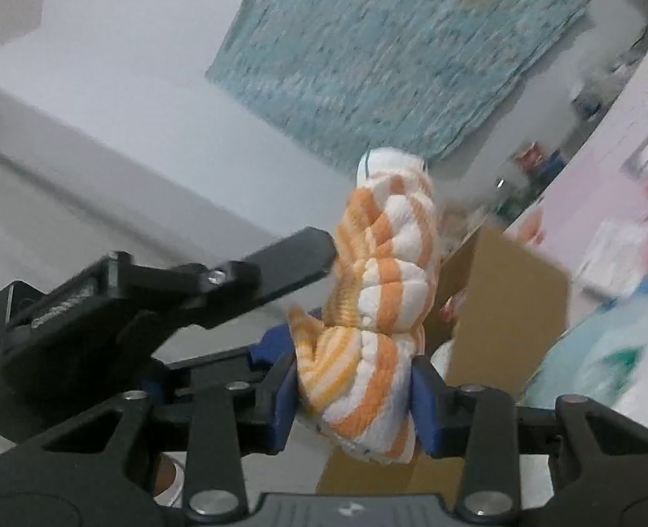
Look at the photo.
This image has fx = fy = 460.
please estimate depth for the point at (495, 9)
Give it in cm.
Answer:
139.1 centimeters.
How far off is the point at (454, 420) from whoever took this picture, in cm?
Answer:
9.6 centimeters, roughly.
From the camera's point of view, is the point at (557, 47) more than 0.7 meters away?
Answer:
Yes.
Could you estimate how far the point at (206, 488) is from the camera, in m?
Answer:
Looks like 0.063 meters.
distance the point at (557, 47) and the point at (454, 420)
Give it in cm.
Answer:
Just about 170.7 centimeters.
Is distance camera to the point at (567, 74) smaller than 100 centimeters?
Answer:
No.
